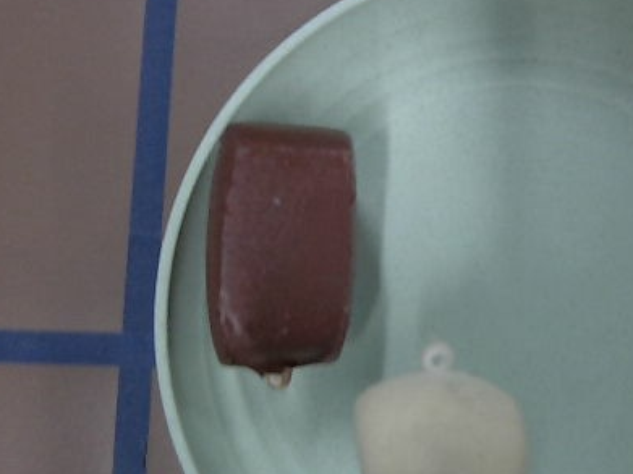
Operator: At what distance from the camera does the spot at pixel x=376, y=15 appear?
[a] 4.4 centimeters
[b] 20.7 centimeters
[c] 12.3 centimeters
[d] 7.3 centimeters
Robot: b
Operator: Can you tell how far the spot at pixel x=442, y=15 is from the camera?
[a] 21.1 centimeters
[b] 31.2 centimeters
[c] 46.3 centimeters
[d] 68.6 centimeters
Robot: a
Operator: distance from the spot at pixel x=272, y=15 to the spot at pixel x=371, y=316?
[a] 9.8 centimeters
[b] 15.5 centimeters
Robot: a
